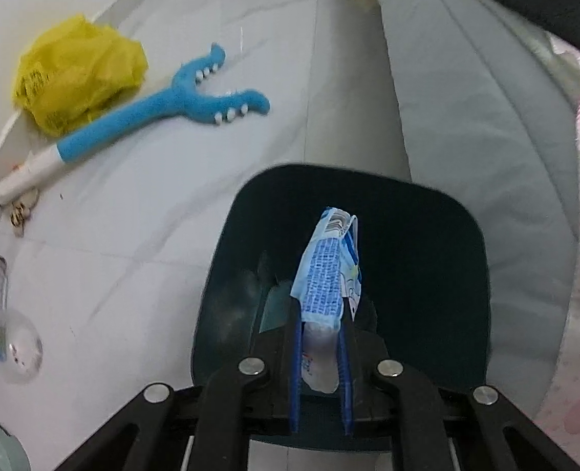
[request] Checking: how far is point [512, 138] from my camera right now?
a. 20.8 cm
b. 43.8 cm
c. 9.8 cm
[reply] a.
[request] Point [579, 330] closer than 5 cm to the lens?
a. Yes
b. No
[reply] b.
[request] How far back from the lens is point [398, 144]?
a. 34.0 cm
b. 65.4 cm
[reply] b.
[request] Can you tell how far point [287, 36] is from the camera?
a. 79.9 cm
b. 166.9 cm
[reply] a.
